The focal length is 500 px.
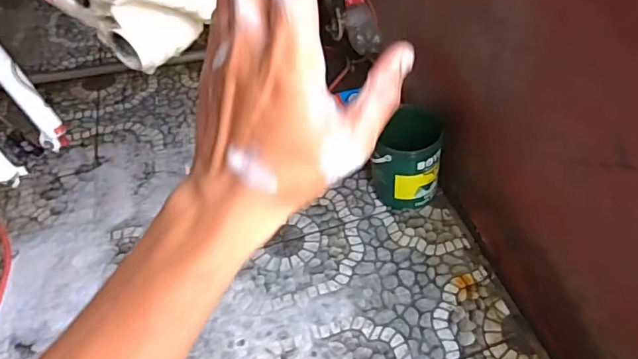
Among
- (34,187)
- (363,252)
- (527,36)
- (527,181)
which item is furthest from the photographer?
(34,187)

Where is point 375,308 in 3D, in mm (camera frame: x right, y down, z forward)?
(123, 267, 1037)

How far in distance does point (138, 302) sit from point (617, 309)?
0.698 m

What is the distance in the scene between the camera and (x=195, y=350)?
3.416 feet

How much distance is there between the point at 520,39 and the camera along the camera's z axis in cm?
78.5

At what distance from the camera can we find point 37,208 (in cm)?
132.5

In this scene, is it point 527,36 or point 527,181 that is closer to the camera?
point 527,36

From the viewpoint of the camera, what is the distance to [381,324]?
101.3 centimetres

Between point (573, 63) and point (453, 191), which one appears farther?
point (453, 191)

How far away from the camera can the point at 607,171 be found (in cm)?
64.9

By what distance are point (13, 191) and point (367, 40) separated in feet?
3.151

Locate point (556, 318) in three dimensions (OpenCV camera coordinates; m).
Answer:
(0.438, 0.257, 0.866)

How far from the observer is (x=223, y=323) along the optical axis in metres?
1.077

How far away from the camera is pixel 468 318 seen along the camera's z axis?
0.993 m

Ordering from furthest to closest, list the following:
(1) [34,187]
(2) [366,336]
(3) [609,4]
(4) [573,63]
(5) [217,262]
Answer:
1. (1) [34,187]
2. (2) [366,336]
3. (4) [573,63]
4. (3) [609,4]
5. (5) [217,262]

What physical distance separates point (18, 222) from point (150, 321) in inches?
46.23

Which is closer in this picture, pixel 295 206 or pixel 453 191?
pixel 295 206

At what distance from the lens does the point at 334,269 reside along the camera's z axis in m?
1.115

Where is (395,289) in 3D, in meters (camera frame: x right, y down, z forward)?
(0.168, 0.235, 1.062)

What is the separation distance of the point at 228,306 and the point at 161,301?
85.9 centimetres

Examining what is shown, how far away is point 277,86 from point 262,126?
0.075ft

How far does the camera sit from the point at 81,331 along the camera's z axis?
0.905 feet

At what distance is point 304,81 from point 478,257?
944 mm
